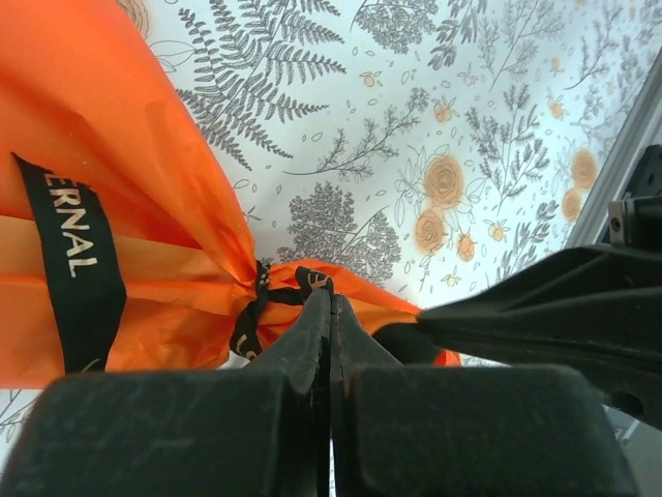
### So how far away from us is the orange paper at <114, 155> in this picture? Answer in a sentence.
The orange paper at <114, 155> sits about 0.163 m away.

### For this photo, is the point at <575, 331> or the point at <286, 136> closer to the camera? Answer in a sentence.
The nearer one is the point at <575, 331>.

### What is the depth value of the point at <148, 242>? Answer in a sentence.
I'd estimate 0.182 m.

